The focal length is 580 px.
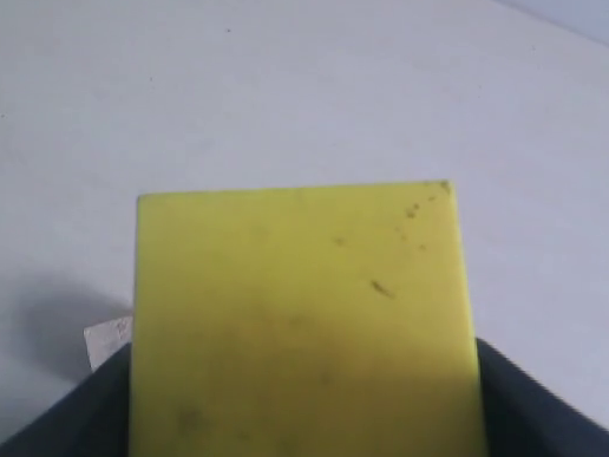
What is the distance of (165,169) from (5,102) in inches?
4.65

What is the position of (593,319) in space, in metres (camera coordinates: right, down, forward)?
(0.207, 0.065, 0.424)

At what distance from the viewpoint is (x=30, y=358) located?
35.4 centimetres

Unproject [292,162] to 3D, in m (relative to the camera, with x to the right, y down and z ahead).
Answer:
(-0.009, -0.048, 0.422)

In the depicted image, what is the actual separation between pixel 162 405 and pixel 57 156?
0.342 meters

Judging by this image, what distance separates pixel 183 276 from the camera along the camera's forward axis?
100 millimetres

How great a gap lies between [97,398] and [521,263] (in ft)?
1.271

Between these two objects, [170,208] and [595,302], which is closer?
[170,208]

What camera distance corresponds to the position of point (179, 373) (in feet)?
0.314

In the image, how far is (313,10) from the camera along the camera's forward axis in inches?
18.22

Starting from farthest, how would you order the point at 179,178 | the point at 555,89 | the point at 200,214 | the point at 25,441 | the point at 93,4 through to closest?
the point at 555,89 → the point at 93,4 → the point at 179,178 → the point at 200,214 → the point at 25,441

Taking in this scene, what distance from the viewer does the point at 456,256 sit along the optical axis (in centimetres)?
10.0

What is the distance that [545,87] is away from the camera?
1.566 feet

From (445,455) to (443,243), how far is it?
3.4cm

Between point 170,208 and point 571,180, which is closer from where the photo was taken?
point 170,208

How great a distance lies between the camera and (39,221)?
379 mm

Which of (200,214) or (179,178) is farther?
(179,178)

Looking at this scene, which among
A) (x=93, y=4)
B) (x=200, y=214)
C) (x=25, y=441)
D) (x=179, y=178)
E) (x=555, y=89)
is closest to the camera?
(x=25, y=441)

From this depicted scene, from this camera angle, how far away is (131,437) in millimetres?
94

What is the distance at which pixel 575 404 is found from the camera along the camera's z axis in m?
0.404

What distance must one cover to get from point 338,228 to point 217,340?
2.8 cm

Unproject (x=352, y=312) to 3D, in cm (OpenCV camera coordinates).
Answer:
(0.8, 1.4, 9.8)

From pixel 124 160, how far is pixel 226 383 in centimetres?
33.4
